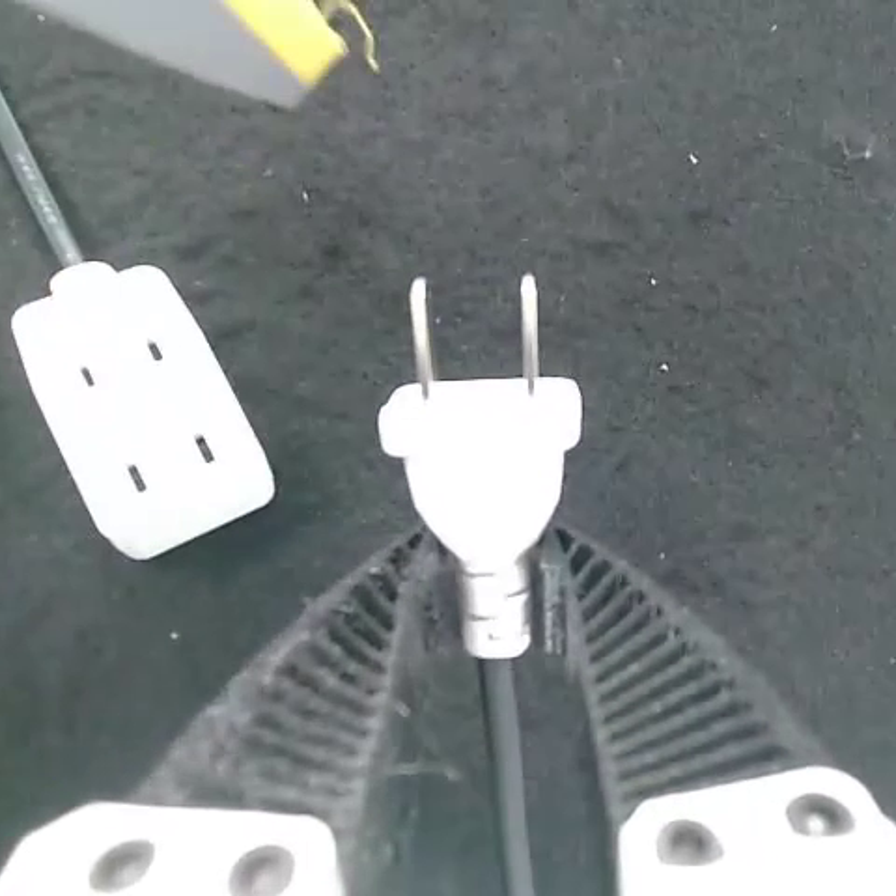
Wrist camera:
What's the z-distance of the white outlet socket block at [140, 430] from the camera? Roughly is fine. 15 cm
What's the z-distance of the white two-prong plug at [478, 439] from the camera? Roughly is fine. 11 cm
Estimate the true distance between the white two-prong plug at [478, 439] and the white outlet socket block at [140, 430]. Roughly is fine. 8 cm
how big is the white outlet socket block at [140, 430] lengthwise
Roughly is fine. 6 cm
